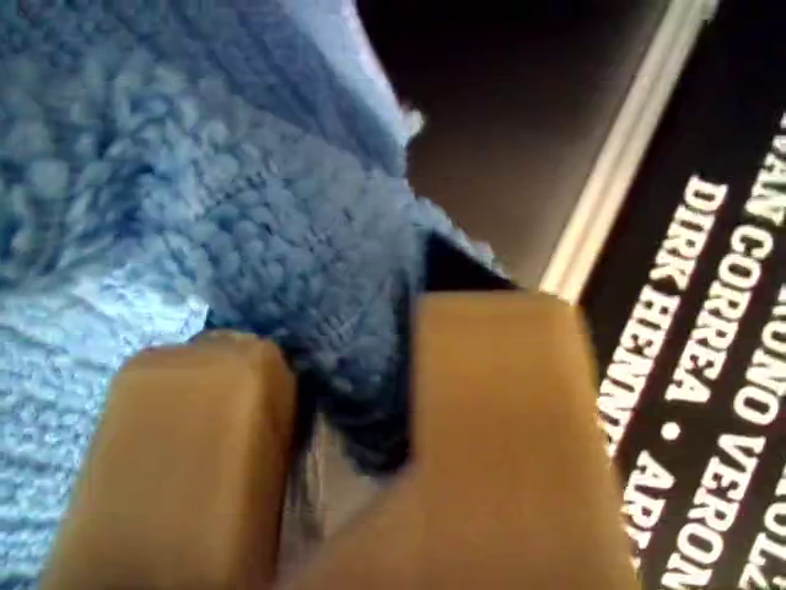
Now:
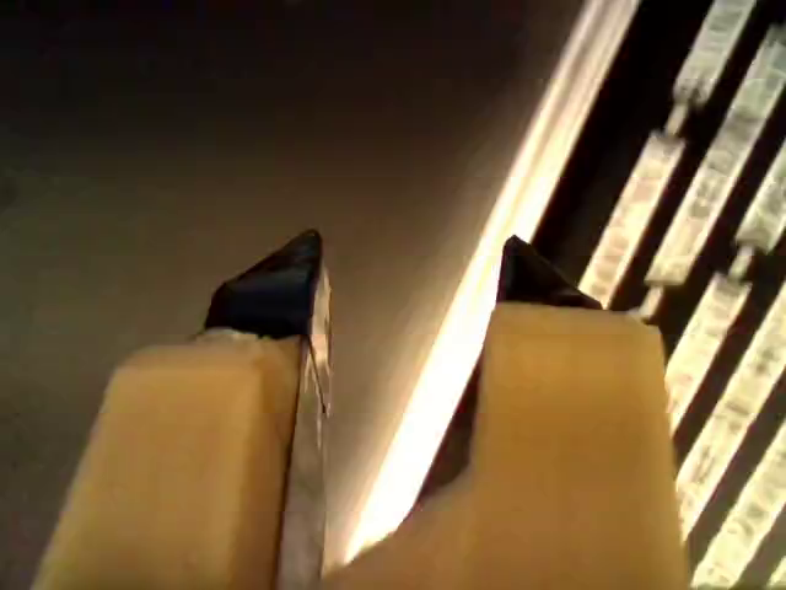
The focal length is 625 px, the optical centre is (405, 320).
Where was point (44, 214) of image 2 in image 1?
out of view
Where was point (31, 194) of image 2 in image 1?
out of view
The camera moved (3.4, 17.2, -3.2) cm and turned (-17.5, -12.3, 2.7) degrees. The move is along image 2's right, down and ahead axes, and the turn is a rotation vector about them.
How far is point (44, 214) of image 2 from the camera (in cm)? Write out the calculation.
In image 1: out of view, so can't triangulate
Depth by eye ≈ 25.4 cm
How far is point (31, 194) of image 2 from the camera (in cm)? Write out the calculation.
In image 1: out of view, so can't triangulate
Depth by eye ≈ 24.8 cm
